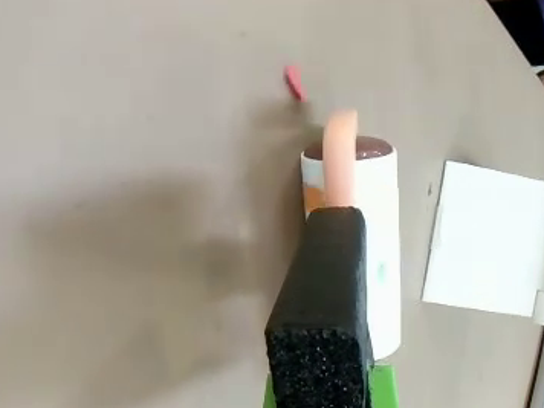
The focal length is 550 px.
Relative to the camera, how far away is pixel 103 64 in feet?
0.588

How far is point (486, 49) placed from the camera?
417 millimetres

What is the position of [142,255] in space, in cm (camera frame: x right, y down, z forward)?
(-4.8, 1.8, 20.0)

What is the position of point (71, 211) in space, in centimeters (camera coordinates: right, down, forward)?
(-6.7, 0.1, 17.6)

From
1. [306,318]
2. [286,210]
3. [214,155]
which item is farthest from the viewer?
[286,210]

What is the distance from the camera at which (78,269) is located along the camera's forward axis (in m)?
0.180

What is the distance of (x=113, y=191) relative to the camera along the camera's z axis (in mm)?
188

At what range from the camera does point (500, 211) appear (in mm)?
372

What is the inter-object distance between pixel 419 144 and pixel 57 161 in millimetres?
242

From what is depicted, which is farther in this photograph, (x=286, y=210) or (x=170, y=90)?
(x=286, y=210)

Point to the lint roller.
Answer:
(364, 205)

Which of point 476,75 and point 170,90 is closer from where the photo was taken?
point 170,90

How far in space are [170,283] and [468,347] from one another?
348 millimetres

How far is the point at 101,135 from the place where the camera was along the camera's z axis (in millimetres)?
182

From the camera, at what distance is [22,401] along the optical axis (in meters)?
0.165

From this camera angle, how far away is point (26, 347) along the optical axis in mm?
166

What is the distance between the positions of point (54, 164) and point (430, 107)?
0.843 ft

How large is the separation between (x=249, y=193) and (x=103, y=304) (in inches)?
3.20

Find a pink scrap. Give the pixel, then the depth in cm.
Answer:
(292, 81), 24.9 cm
